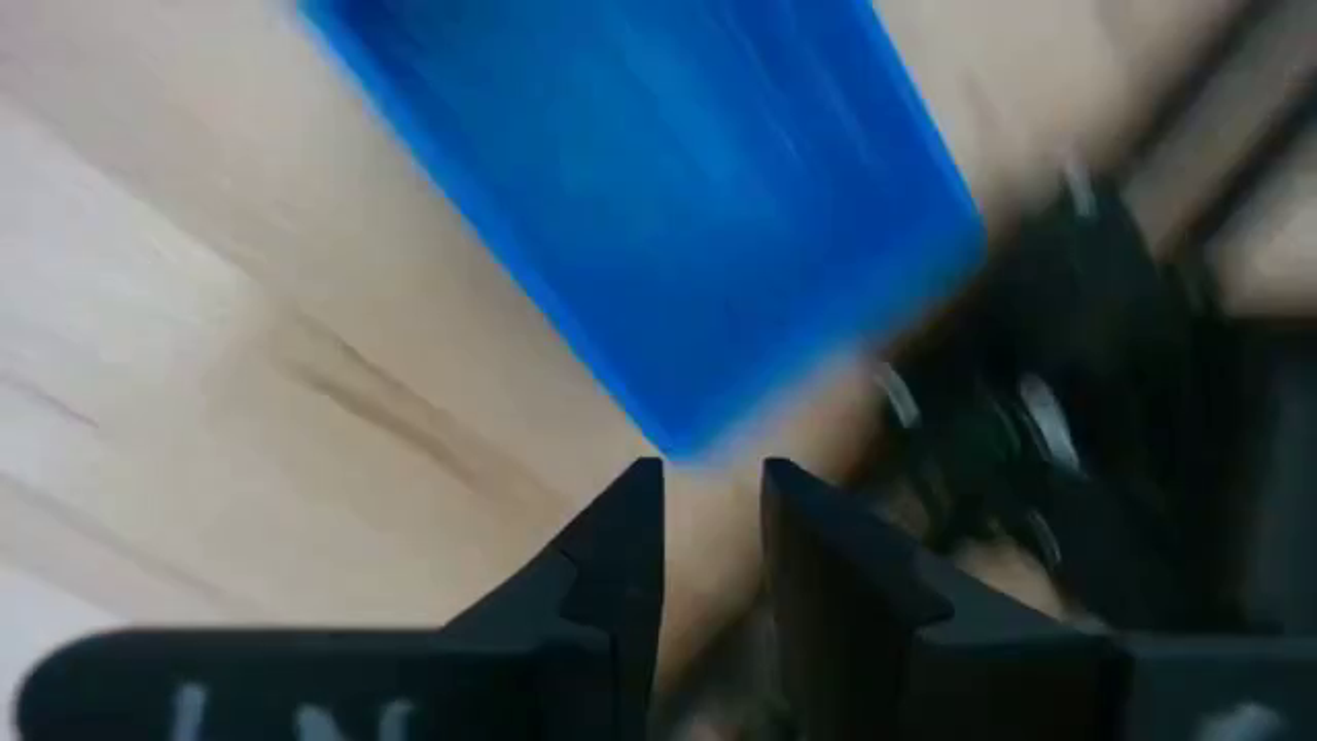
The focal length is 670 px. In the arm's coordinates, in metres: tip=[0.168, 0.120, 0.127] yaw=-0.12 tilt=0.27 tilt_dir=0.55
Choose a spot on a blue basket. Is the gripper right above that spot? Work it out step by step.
Blue basket: at (659, 206)
Where the gripper would land: (609, 351)
Error right in the image ≈ 0.019 m
Error up in the image ≈ 0.051 m
Image right, in the arm's axes = (cos(yaw), sin(yaw)) = (cos(-0.12), sin(-0.12)) = (0.993, -0.120)
Image up, in the arm's axes = (-sin(yaw), cos(yaw)) = (0.120, 0.993)
Move = error right × image right + error up × image up = 0.019 × (0.993, -0.120) + 0.051 × (0.120, 0.993) = (0.025, 0.048) m
Target = tip + move = (0.168, 0.120) + (0.025, 0.048) = (0.193, 0.168) m
Distance to move = √(0.025² + 0.048²) = 0.054 m
Lined up (within 0.02 m)? 0.054 ≥ 0.02, so no
